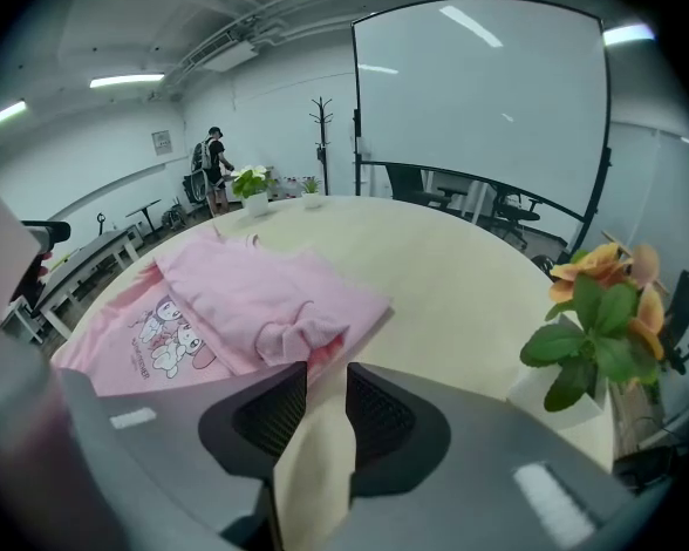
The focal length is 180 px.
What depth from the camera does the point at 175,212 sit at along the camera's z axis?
2.579m

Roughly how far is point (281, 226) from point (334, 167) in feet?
9.064

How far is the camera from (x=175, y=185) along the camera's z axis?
2836 millimetres

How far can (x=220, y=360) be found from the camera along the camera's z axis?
133 mm

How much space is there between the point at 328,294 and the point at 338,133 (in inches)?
120.25

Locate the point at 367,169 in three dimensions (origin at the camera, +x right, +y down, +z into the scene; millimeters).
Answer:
(362, -1590, 2441)

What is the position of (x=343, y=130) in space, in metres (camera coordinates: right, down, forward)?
(0.029, -2.201, 2.269)

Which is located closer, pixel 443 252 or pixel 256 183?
pixel 443 252

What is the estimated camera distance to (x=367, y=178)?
252.3cm

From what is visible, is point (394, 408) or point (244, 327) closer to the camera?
point (394, 408)

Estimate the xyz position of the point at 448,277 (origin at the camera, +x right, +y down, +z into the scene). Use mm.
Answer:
(154, 2, 247)

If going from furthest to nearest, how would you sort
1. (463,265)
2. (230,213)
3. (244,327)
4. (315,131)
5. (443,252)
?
(315,131) > (230,213) > (443,252) > (463,265) > (244,327)

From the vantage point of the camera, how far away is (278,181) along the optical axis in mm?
2965

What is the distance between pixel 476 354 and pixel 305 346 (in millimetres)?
166

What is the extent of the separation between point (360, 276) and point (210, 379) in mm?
214

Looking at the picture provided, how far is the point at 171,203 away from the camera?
2.863 m

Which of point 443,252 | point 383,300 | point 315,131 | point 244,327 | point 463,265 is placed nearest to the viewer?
point 244,327

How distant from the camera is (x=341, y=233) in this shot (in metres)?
0.363

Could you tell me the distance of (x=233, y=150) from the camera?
9.165 feet

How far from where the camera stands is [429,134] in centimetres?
67.9

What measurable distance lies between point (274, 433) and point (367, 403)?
49 mm

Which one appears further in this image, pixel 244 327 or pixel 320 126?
pixel 320 126

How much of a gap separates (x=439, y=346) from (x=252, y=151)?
4039mm
